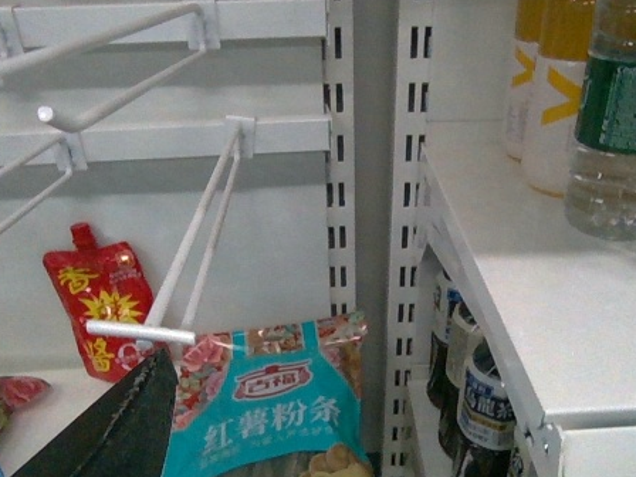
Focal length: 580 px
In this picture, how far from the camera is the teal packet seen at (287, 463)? 45.4 centimetres.
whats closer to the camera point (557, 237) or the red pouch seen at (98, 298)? Point (557, 237).
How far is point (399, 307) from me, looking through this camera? 64.0 centimetres.
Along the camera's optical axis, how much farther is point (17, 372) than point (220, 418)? 11.6 centimetres.
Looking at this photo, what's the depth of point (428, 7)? 48.3 centimetres.
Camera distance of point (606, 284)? 32.0 centimetres.
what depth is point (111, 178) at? 53.5 centimetres.
